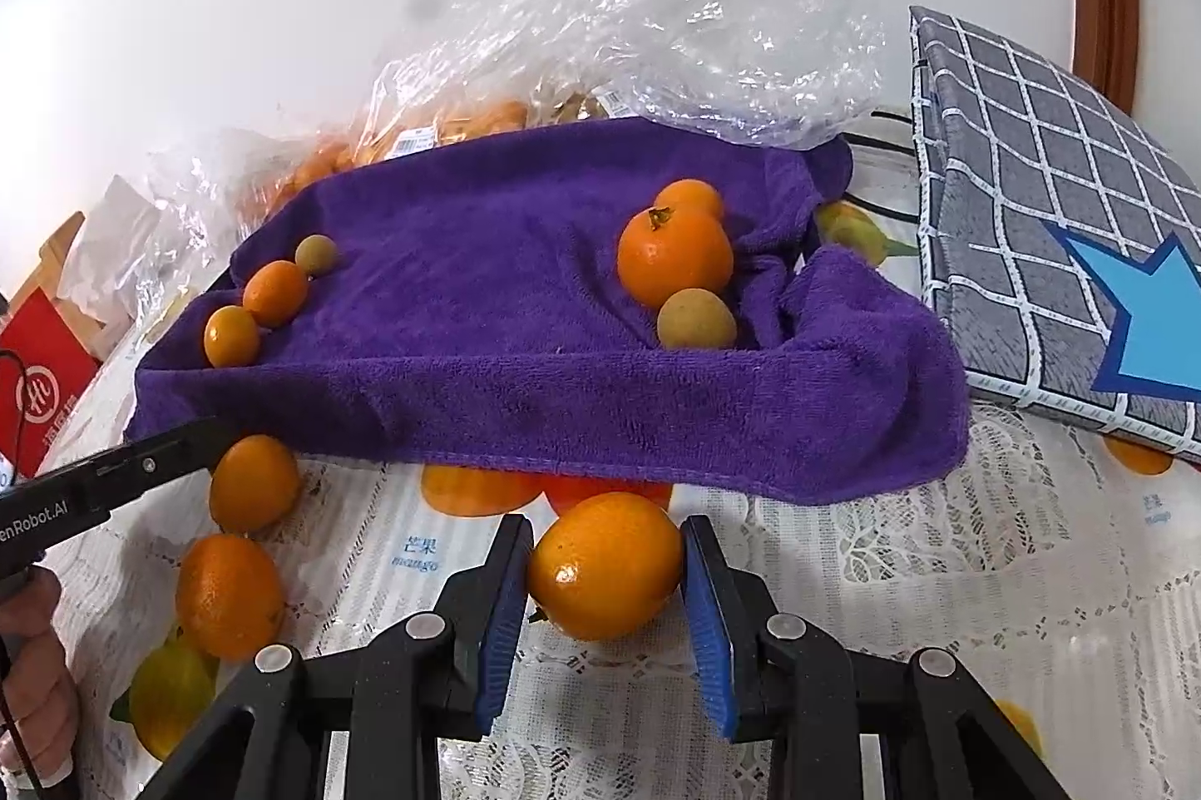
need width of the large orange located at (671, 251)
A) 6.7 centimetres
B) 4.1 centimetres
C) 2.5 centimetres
B)
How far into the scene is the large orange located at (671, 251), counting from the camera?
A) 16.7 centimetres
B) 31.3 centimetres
A)
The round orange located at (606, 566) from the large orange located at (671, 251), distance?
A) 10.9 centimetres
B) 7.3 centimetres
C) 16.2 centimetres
A)
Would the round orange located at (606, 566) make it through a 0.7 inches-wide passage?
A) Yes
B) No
B)
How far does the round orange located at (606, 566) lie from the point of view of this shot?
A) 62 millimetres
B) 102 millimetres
B)
